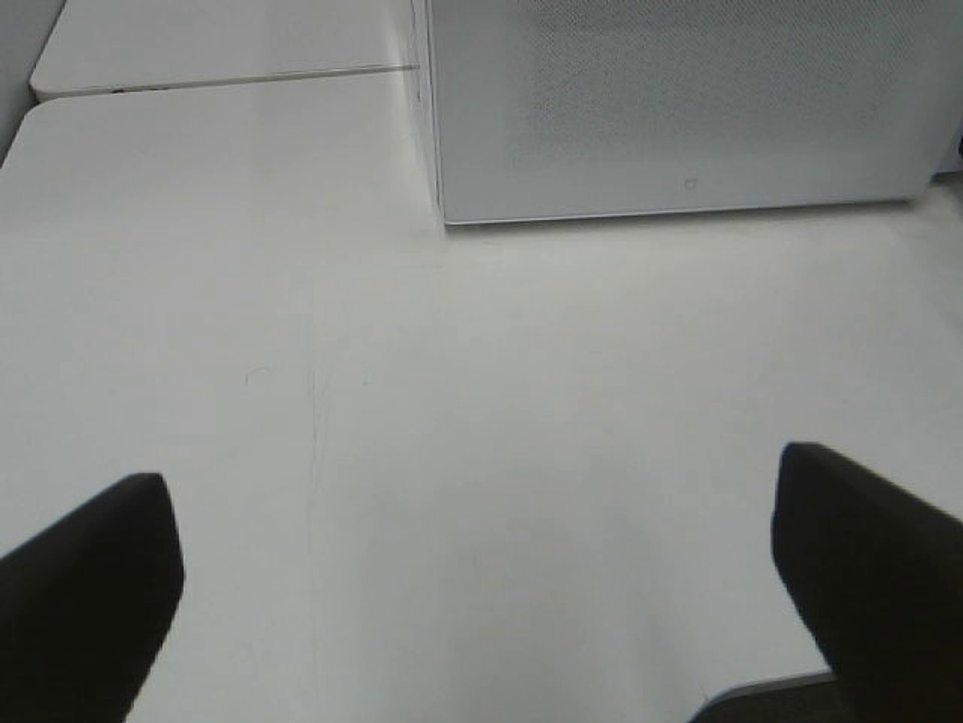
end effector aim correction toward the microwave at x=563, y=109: Right 5.8 cm, up 3.6 cm.
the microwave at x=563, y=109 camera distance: 45.9 cm.
